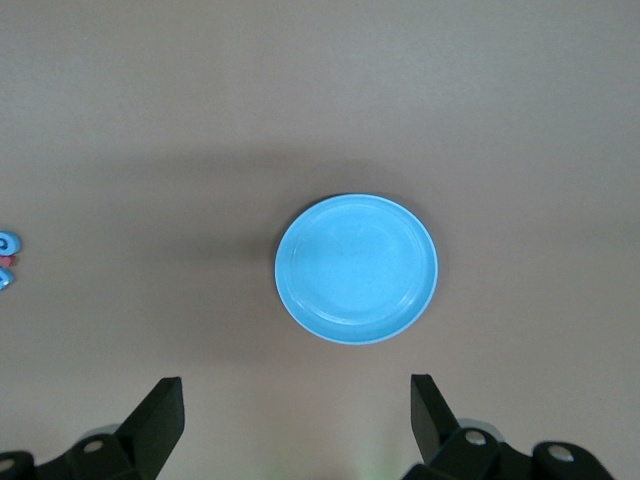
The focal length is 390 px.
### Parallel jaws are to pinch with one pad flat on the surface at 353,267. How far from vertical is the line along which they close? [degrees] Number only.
1

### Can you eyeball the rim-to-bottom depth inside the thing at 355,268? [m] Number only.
0.019

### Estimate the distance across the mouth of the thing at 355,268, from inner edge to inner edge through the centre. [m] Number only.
0.186

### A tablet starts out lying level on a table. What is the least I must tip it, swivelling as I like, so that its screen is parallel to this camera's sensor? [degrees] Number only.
18

